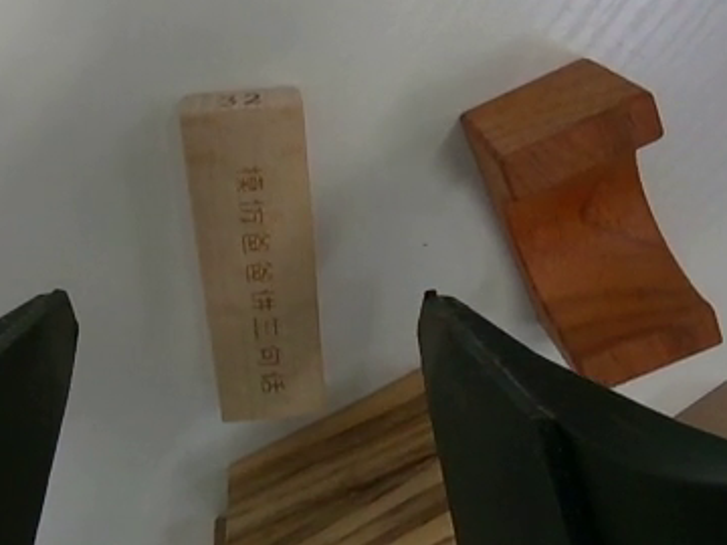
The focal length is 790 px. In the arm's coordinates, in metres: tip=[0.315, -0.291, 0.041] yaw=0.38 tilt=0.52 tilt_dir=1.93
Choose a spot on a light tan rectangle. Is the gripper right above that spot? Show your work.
Light tan rectangle: pixel (253, 251)
Going straight down, the gripper lands at: (244, 267)
Error right in the picture ≈ 0.002 m
Error up in the picture ≈ 0.003 m
Picture right, in the arm's axes = (cos(yaw), sin(yaw)) = (cos(0.38), sin(0.38)) = (0.929, 0.371)
Picture up, in the arm's axes = (-sin(yaw), cos(yaw)) = (-0.371, 0.929)
Move = error right × picture right + error up × picture up = 0.002 × (0.929, 0.371) + 0.003 × (-0.371, 0.929) = (0.001, 0.004) m
New position = tip + move = (0.315, -0.291) + (0.001, 0.004) = (0.316, -0.287) m
Length of the move = √(0.001² + 0.004²) = 0.004 m
Lined up (within 0.02 m)? 0.004 < 0.02, so yes
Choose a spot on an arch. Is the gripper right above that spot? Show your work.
Arch: pixel (584, 214)
Going straight down, the gripper lands at: (244, 267)
Error right in the picture ≈ 0.074 m
Error up in the picture ≈ 0.009 m
Picture right, in the arm's axes = (cos(yaw), sin(yaw)) = (cos(0.38), sin(0.38)) = (0.929, 0.371)
Picture up, in the arm's axes = (-sin(yaw), cos(yaw)) = (-0.371, 0.929)
Move = error right × picture right + error up × picture up = 0.074 × (0.929, 0.371) + 0.009 × (-0.371, 0.929) = (0.065, 0.036) m
New position = tip + move = (0.315, -0.291) + (0.065, 0.036) = (0.380, -0.255) m
Length of the move = √(0.065² + 0.036²) = 0.074 m
Lined up (within 0.02 m)? 0.074 ≥ 0.02, so no
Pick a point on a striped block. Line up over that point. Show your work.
Striped block: pixel (342, 497)
Going straight down, the gripper lands at: (244, 267)
Error right in the picture ≈ 0.021 m
Error up in the picture ≈ -0.053 m
Picture right, in the arm's axes = (cos(yaw), sin(yaw)) = (cos(0.38), sin(0.38)) = (0.929, 0.371)
Picture up, in the arm's axes = (-sin(yaw), cos(yaw)) = (-0.371, 0.929)
Move = error right × picture right + error up × picture up = 0.021 × (0.929, 0.371) + (-0.053) × (-0.371, 0.929) = (0.039, -0.041) m
New position = tip + move = (0.315, -0.291) + (0.039, -0.041) = (0.354, -0.332) m
Length of the move = √(0.039² + (-0.041)²) = 0.057 m
Lined up before moving (within 0.02 m)? 0.057 ≥ 0.02, so no
